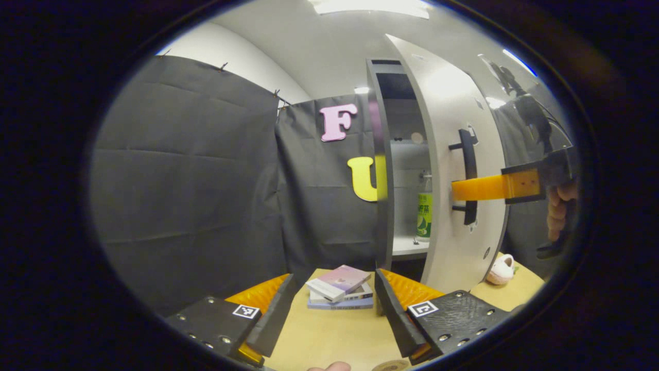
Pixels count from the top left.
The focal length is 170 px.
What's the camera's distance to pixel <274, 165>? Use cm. approximately 108 cm
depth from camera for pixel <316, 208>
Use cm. approximately 102 cm
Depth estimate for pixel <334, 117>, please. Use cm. approximately 111 cm
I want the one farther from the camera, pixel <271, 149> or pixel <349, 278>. pixel <271, 149>
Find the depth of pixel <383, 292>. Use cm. approximately 10 cm
